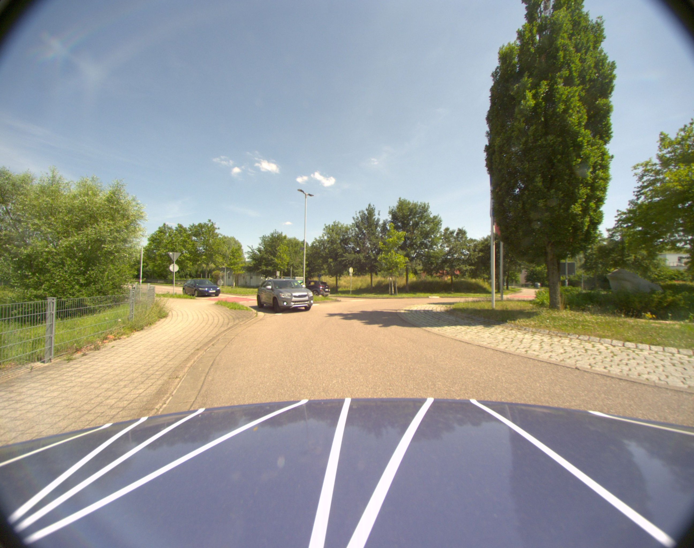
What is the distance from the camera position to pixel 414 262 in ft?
99.2

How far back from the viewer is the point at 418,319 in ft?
30.2

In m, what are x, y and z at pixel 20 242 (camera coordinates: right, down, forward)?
(-14.99, -1.58, 11.15)

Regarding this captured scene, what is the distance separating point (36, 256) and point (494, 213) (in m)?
17.4

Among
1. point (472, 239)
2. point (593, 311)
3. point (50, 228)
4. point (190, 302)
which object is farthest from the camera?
point (472, 239)

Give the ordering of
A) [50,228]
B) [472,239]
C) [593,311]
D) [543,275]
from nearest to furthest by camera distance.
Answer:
[593,311] → [50,228] → [472,239] → [543,275]

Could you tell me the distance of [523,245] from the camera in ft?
25.5

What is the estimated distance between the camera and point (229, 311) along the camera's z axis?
11904mm

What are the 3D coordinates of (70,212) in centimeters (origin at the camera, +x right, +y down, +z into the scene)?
(-1276, -294, 1117)

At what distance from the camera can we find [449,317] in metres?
9.55

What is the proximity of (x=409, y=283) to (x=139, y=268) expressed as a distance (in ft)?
104

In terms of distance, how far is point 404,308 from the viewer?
519 inches

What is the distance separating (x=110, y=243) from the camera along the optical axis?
12.4m

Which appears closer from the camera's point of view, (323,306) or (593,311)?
(593,311)

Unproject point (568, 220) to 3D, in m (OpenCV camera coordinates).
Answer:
(5.99, -1.53, 6.64)

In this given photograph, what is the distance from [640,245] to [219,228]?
53.7 meters

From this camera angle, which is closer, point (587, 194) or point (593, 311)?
point (587, 194)

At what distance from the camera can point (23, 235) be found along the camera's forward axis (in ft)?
36.3

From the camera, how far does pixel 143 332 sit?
22.8 ft

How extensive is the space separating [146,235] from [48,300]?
19.4ft

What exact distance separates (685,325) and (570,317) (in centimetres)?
247

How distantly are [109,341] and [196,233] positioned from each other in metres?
44.2

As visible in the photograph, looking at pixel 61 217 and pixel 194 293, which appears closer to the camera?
pixel 61 217
